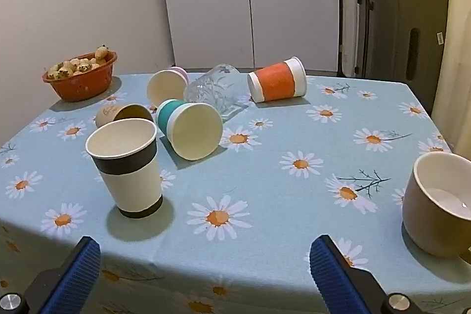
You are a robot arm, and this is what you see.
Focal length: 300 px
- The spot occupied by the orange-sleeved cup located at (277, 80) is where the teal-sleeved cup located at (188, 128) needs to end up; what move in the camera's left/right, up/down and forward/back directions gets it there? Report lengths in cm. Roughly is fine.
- 14 centimeters to the right, 9 centimeters up, 11 centimeters forward
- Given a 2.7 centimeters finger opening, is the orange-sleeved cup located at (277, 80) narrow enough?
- no
